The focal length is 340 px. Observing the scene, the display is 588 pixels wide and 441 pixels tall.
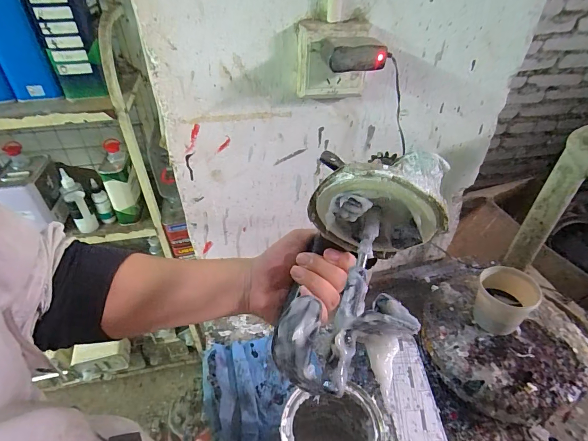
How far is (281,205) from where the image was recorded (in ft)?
1.914

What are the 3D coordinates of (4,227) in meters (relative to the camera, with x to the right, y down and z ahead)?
(-0.245, 0.006, 0.289)

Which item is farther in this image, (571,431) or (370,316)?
(571,431)

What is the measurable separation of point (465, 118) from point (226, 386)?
54.6 centimetres

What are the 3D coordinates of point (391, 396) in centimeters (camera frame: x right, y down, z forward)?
(6.3, 11.4, 22.1)

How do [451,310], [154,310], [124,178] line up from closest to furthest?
[154,310] → [451,310] → [124,178]

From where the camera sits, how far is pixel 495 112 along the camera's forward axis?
1.689 ft

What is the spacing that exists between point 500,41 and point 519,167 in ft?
3.797

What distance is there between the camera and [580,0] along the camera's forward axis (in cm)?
90.7

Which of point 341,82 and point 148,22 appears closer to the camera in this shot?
point 148,22

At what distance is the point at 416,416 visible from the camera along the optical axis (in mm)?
215

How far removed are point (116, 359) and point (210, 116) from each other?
113.3cm

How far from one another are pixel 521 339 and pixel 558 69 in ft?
3.344

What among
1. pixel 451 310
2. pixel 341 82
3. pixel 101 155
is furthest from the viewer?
pixel 101 155

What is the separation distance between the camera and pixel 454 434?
47.5 centimetres

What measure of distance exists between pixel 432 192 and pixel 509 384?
0.363 metres

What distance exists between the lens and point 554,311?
0.532 m

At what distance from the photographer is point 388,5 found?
0.398 m

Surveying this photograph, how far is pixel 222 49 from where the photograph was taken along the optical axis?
1.344 feet

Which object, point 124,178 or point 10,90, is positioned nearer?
point 10,90

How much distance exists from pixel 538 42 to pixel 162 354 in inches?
67.67

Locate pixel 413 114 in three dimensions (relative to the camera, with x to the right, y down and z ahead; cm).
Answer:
(17.6, -15.6, 50.3)

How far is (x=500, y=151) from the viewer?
1.343 metres
